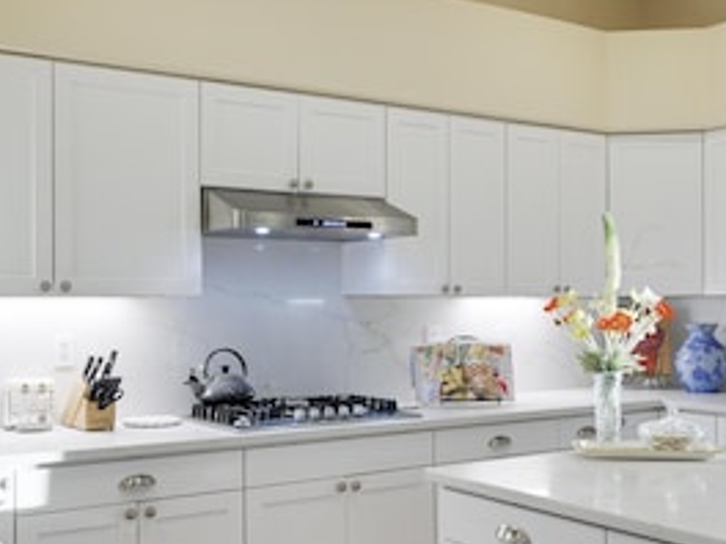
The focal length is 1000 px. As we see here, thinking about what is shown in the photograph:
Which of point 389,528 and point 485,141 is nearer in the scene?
point 389,528

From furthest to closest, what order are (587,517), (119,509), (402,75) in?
(402,75)
(119,509)
(587,517)

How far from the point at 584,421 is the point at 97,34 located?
2403 millimetres

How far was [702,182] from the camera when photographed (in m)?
4.58

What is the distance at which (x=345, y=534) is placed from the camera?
11.4 ft

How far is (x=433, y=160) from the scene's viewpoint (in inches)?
163

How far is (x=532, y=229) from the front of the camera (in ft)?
14.5

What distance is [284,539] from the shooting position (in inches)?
132

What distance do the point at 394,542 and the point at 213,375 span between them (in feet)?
3.10

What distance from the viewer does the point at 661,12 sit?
536 cm

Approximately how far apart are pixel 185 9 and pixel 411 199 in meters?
1.14

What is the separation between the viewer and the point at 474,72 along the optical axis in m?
4.26

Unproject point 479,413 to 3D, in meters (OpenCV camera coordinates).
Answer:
(0.46, 0.55, 3.86)

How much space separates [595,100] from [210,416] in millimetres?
2353

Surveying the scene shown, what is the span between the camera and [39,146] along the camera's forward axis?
3.26 meters

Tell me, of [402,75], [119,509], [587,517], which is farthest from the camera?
[402,75]

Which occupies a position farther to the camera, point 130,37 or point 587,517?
point 130,37

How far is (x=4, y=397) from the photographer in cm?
342

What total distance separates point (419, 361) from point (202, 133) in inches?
52.1

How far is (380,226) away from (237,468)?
105 cm

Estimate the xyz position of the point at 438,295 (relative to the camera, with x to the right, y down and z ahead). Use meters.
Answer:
(0.32, 0.10, 4.16)

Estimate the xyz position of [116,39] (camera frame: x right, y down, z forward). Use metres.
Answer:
(-0.81, -0.77, 3.40)

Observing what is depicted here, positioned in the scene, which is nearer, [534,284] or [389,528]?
[389,528]
